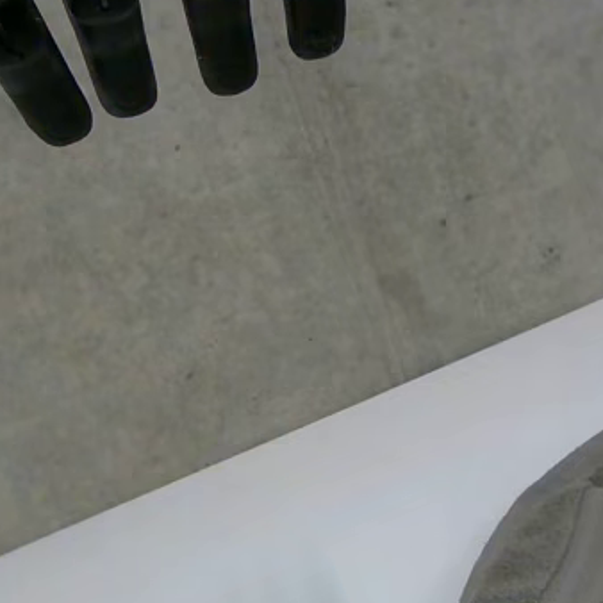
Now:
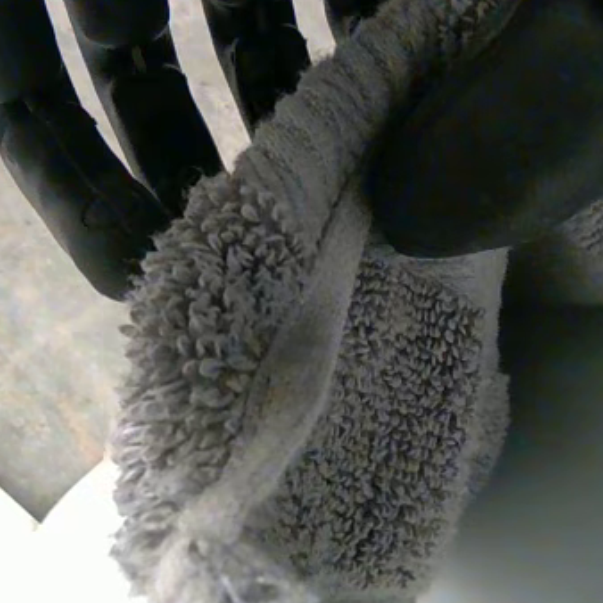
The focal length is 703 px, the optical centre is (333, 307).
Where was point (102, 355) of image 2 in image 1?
[11, 468]
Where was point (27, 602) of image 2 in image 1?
out of view
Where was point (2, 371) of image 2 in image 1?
out of view
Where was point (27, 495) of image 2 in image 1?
out of view
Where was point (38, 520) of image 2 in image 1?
out of view
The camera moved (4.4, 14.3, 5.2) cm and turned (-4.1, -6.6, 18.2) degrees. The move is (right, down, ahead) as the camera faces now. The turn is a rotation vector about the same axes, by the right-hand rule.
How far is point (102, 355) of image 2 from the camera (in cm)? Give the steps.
Same point in image 1: (11, 468)
Lens distortion: small
Without the rotation = (11, 468) rotated by (4.1, 6.6, -18.2) degrees = (162, 486)
Shift in y = 486 - 355 = 131 px
Pixels from centre = 486 - 307 = 179 px
Depth = (focal length * move down - pixels from centre * move ahead) / shift = (703 * 14.3 - 179 * 5.2) / 131 = (10052.9 - 930.8) / 131 = 9122.1 / 131 = 69.6 cm
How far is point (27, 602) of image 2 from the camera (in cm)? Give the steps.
Same point in image 1: out of view, so can't triangulate
Depth by eye ~ 51.7 cm
